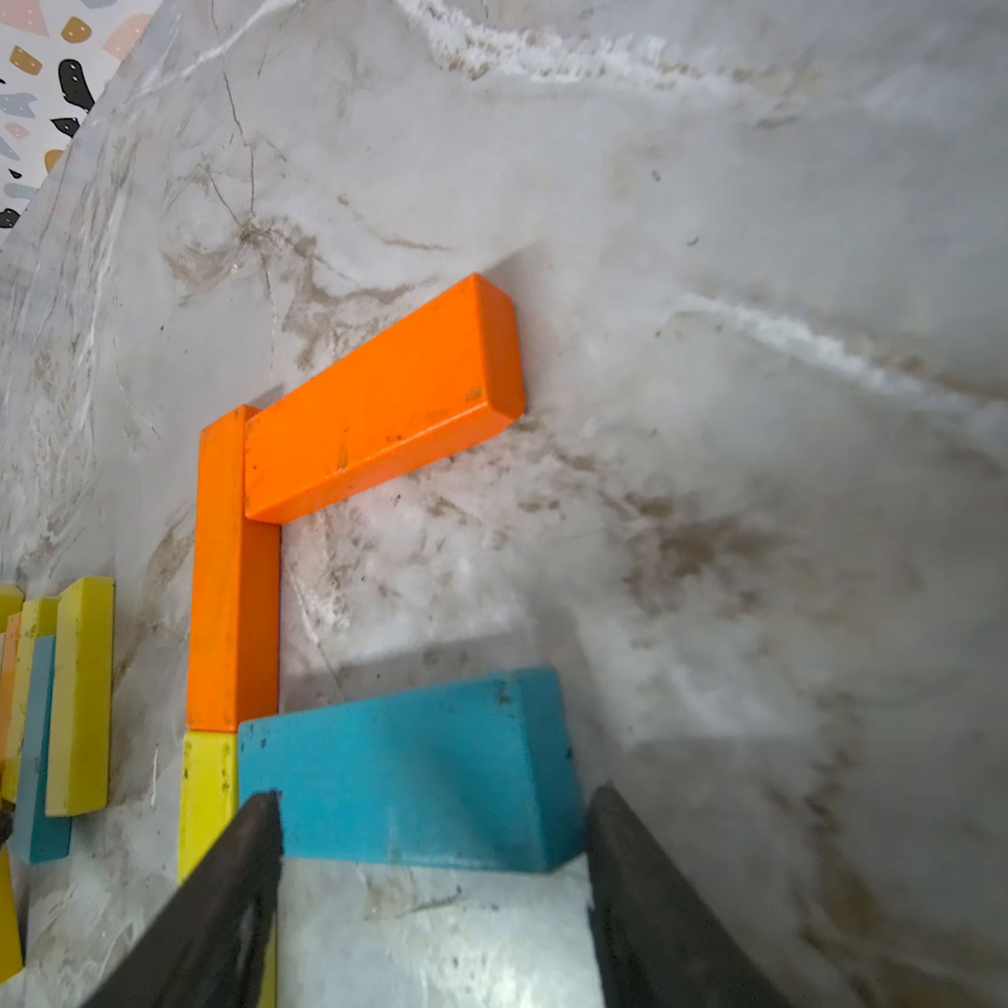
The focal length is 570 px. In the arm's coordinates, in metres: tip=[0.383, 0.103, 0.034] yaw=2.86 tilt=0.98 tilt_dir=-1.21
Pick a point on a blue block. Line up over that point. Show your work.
Blue block: pixel (432, 779)
Spot straight below the gripper: (458, 816)
Error right in the picture ≈ -0.006 m
Error up in the picture ≈ 0.004 m
Picture right, in the arm's axes = (cos(yaw), sin(yaw)) = (cos(2.86), sin(2.86)) = (-0.961, 0.278)
Picture up, in the arm's axes = (-sin(yaw), cos(yaw)) = (-0.278, -0.961)
Move = error right * picture right + error up * picture up = -0.006 * (-0.961, 0.278) + 0.004 * (-0.278, -0.961) = (0.005, -0.006) m
New position = tip + move = (0.383, 0.103) + (0.005, -0.006) = (0.388, 0.097) m
Length of the move = sqrt(0.005^2 + (-0.006)^2) = 0.008 m
Lined up before the move (within 0.02 m)? 0.008 < 0.02, so yes
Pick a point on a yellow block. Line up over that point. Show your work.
Yellow block: pixel (85, 621)
Spot straight below the gripper: (458, 816)
Error right in the picture ≈ -0.210 m
Error up in the picture ≈ 0.039 m
Picture right, in the arm's axes = (cos(yaw), sin(yaw)) = (cos(2.86), sin(2.86)) = (-0.961, 0.278)
Picture up, in the arm's axes = (-sin(yaw), cos(yaw)) = (-0.278, -0.961)
Move = error right * picture right + error up * picture up = -0.210 * (-0.961, 0.278) + 0.039 * (-0.278, -0.961) = (0.191, -0.096) m
New position = tip + move = (0.383, 0.103) + (0.191, -0.096) = (0.574, 0.007) m
Length of the move = sqrt(0.191^2 + (-0.096)^2) = 0.214 m
Lined up before the move (within 0.02 m)? 0.214 >= 0.02, so no
